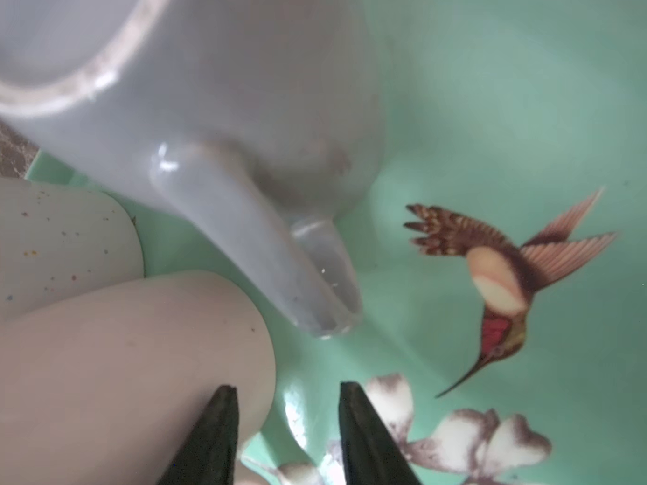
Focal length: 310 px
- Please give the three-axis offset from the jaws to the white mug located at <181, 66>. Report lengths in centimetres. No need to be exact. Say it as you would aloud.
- left by one centimetre, up by nine centimetres, back by two centimetres
